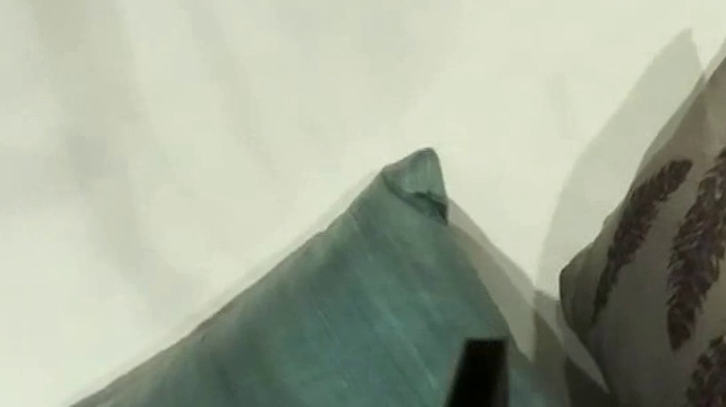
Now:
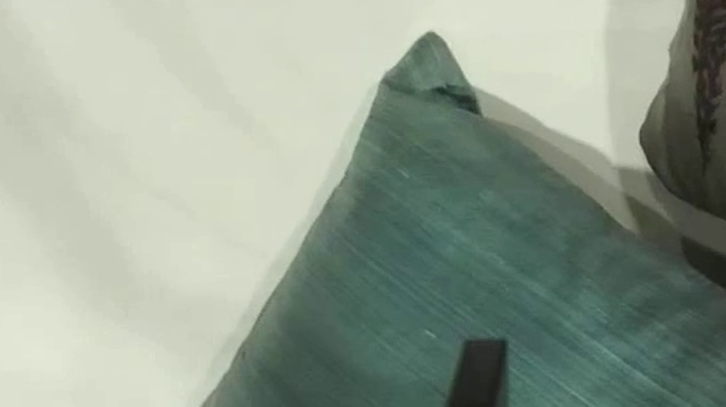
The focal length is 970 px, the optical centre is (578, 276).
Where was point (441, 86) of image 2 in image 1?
[423, 192]
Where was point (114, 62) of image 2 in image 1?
[185, 87]
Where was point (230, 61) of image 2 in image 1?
[273, 117]
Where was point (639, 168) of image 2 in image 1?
[552, 296]
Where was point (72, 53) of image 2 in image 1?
[156, 69]
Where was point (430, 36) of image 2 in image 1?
[428, 151]
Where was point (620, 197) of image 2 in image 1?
[530, 314]
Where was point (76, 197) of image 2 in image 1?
[119, 171]
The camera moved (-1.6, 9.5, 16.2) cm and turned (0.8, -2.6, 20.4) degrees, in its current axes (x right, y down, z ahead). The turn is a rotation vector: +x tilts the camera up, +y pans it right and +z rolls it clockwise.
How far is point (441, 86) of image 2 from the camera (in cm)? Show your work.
Match in image 1: (423, 192)
Lens distortion: small
Without the rotation = (423, 192) rotated by (-0.8, 2.6, -20.4) degrees = (450, 257)
Disparity in y = 257 - 86 = 171 px
Pixels from centre = 257 - 276 = -19 px
Depth = (focal length · move down - pixels from centre · move ahead) / disparity = (970 · 9.5 - (-19) · 16.2) / 171 = (9215 - (-307.8)) / 171 = 9522.8 / 171 = 55.7 cm
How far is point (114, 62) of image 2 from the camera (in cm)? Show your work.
Match in image 1: (185, 87)
Lens distortion: small
Without the rotation = (185, 87) rotated by (-0.8, 2.6, -20.4) degrees = (197, 242)
Disparity in y = 242 - 62 = 180 px
Pixels from centre = 242 - 276 = -34 px
Depth = (focal length · move down - pixels from centre · move ahead) / disparity = (970 · 9.5 - (-34) · 16.2) / 180 = (9215 - (-550.8)) / 180 = 9765.8 / 180 = 54.3 cm
